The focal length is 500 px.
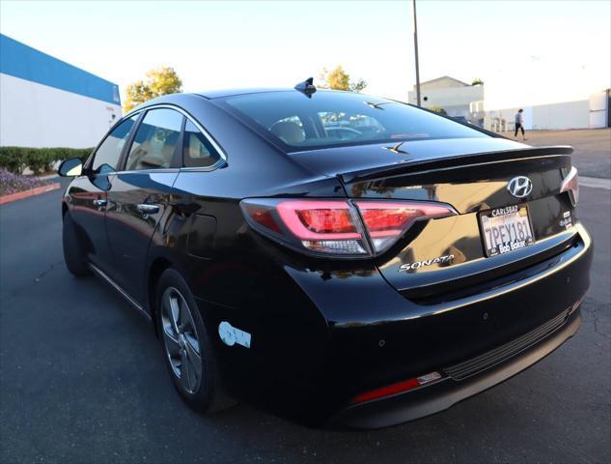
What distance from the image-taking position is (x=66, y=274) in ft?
16.8

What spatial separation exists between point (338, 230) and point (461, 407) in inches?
53.0

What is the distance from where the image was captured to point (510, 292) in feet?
6.24

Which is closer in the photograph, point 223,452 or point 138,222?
point 223,452

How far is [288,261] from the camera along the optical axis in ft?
5.65

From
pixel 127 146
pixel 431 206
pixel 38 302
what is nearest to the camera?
pixel 431 206

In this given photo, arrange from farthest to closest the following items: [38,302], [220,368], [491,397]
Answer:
1. [38,302]
2. [491,397]
3. [220,368]

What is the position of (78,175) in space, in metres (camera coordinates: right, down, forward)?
(-1.88, -0.47, 4.15)

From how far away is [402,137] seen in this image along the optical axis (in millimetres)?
2342

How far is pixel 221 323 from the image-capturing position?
2029mm

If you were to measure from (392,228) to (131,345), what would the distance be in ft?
7.56

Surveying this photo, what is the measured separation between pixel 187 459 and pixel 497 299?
1463mm

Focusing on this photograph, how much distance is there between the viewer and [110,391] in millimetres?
2764

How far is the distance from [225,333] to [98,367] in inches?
57.0

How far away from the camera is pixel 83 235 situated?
13.6ft

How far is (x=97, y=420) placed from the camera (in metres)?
2.50

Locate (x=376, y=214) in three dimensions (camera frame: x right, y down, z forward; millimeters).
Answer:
(241, -60, 1689)

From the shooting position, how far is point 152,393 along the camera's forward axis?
272 centimetres

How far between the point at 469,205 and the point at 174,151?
5.23ft

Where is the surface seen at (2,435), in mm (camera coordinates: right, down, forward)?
(-1460, 978, 2410)

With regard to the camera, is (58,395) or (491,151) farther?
(58,395)

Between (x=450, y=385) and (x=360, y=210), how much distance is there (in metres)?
0.74

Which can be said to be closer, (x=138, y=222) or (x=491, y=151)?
(x=491, y=151)
